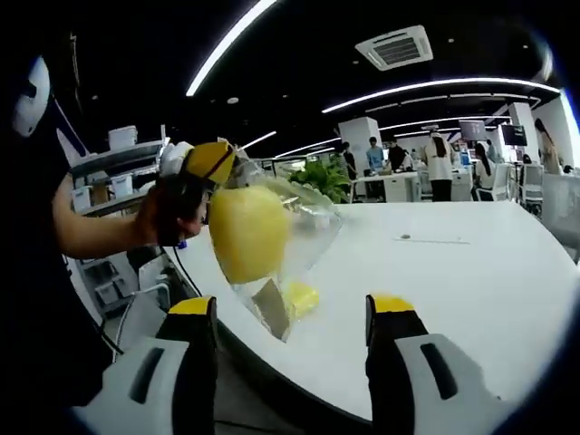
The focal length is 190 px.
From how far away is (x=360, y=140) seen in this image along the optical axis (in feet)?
16.772

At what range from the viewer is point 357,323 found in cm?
29.6

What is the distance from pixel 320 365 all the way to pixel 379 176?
3.574 meters

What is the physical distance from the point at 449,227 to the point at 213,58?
2599 millimetres

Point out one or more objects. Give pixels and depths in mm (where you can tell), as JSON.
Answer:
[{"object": "clear plastic bag", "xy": [299, 237]}, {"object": "small grey-brown label", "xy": [271, 308], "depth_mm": 125}, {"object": "white desk", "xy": [435, 272], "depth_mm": 353}, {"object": "flat yellow squarish silicone block", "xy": [300, 297], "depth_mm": 356}]

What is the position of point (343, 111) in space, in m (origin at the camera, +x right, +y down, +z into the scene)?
(1.443, -2.898, 4.690)

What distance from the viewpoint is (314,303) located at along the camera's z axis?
36.0cm

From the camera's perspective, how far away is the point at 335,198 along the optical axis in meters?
0.878

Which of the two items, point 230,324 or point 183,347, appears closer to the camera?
point 183,347

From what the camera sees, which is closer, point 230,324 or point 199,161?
point 199,161

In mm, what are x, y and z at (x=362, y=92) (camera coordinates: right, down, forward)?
(1550, -2669, 3392)

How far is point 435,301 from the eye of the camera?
269 mm

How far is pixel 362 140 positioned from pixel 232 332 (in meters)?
5.775

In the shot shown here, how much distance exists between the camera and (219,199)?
0.124 meters

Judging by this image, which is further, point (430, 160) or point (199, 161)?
point (430, 160)

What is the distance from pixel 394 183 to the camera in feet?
9.468

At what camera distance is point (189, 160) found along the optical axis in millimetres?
155

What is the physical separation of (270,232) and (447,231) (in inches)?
27.96
